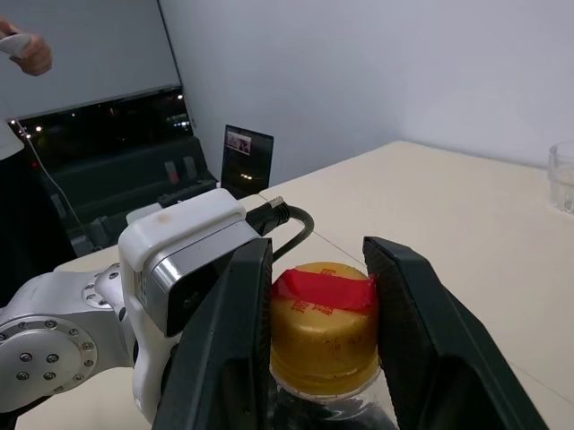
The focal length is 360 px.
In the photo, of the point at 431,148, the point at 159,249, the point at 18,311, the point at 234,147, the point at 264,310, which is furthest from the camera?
the point at 234,147

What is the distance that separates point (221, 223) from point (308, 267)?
43 millimetres

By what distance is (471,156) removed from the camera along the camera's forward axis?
0.706 meters

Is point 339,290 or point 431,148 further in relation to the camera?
point 431,148

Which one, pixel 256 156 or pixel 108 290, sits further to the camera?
pixel 256 156

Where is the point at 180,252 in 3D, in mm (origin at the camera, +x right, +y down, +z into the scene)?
(-33, 13, 115)

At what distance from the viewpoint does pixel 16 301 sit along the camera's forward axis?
0.195 meters

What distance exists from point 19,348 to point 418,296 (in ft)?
0.657

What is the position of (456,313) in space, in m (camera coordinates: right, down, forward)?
(0.032, 0.018, 0.065)

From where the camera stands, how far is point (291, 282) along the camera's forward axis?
9.0 centimetres

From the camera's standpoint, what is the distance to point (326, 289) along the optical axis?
8.6cm

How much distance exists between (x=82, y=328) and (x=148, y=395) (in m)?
0.065

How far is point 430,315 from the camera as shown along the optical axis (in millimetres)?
64

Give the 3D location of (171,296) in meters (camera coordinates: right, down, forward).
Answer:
(-0.034, 0.025, 0.109)

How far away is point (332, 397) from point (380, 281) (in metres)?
0.029

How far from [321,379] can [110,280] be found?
0.154 meters

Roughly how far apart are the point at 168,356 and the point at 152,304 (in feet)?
0.115

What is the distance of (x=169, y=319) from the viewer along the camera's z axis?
0.371ft

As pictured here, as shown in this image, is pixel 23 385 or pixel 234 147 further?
pixel 234 147

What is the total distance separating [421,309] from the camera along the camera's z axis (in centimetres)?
6.6

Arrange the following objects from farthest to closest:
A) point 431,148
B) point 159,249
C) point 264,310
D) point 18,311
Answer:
1. point 431,148
2. point 18,311
3. point 159,249
4. point 264,310

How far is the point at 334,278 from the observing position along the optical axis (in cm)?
8.9

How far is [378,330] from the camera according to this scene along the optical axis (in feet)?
0.276
